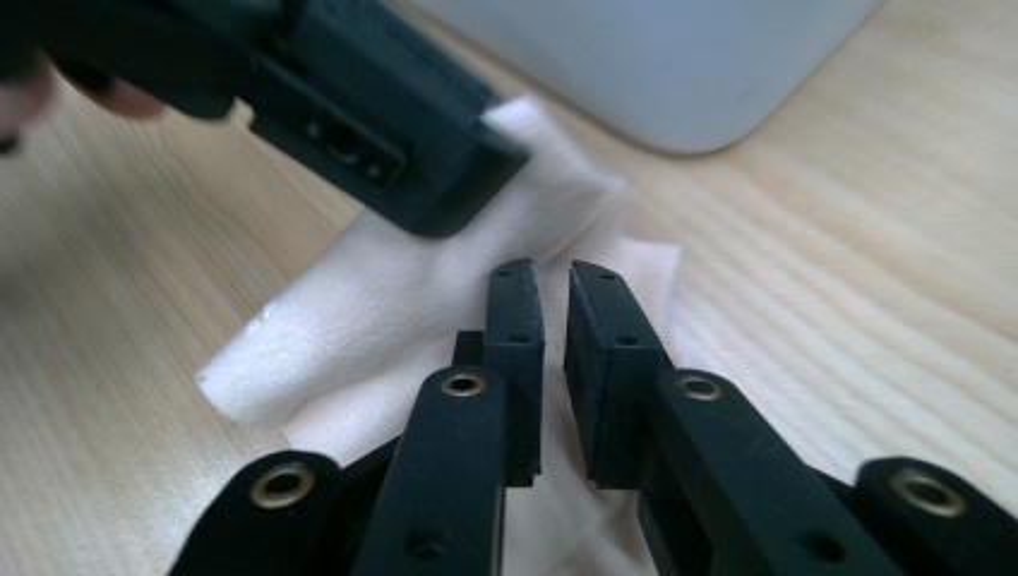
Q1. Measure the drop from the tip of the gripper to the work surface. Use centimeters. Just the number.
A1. 2.2

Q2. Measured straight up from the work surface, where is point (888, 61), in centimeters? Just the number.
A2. 0.0

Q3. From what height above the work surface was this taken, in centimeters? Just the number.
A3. 12.5

